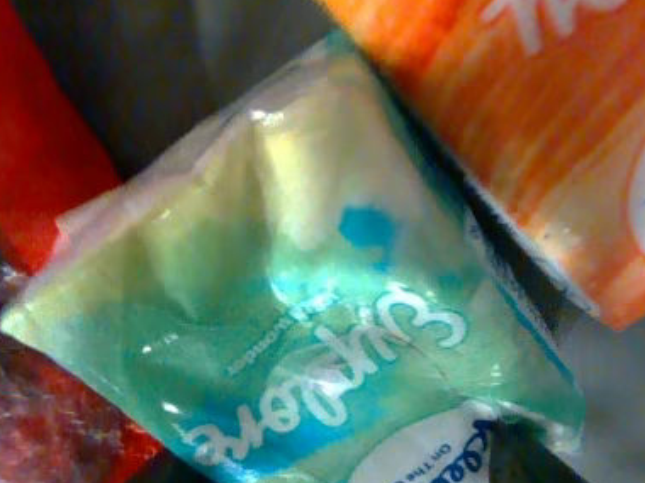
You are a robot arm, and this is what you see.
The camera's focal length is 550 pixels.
Seen from the camera, the spot at pixel [235, 124] lies at a depth of 6.2 centimeters.
From the viewpoint, the spot at pixel [606, 392] is farther than the spot at pixel [454, 380] by approximately 3.1 centimeters.
Comparing the spot at pixel [423, 100] and the spot at pixel [201, 0], the smaller distance from the camera belongs to the spot at pixel [423, 100].
Looking through the camera, the spot at pixel [601, 288] is about 6.5 centimeters away.
From where the picture was taken, the spot at pixel [499, 48] is about 5.7 centimeters away.
